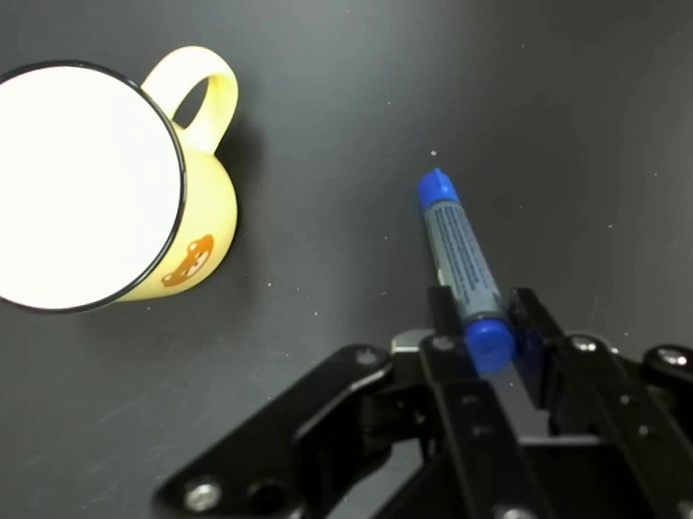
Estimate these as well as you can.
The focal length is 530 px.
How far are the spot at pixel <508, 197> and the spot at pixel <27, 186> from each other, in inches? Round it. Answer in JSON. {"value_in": 8}
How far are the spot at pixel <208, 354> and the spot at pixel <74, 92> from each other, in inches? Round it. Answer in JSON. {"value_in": 5}
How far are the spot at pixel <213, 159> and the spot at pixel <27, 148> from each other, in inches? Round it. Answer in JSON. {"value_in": 3}
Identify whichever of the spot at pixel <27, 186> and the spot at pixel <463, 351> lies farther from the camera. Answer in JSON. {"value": "spot at pixel <27, 186>"}
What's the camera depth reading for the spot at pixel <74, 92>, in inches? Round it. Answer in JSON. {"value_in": 8}
